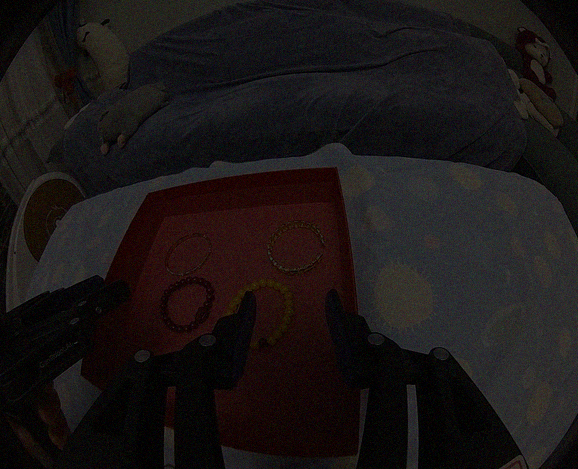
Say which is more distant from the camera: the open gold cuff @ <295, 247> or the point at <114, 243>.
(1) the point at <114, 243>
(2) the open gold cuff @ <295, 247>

(1)

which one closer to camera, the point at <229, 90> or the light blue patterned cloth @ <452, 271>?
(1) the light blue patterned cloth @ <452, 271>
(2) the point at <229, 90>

(1)

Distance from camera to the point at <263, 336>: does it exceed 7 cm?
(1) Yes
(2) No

(1)

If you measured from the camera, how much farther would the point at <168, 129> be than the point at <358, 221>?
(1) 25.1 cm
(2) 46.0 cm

(2)

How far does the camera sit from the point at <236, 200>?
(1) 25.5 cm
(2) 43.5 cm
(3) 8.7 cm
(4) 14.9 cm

(1)

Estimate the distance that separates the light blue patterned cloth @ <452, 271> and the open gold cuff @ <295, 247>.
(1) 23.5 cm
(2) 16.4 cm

(2)

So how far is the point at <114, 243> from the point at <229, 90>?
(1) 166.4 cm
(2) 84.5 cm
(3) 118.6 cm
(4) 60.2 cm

(2)

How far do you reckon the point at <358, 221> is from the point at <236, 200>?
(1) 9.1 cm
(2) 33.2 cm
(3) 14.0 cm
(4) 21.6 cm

(3)

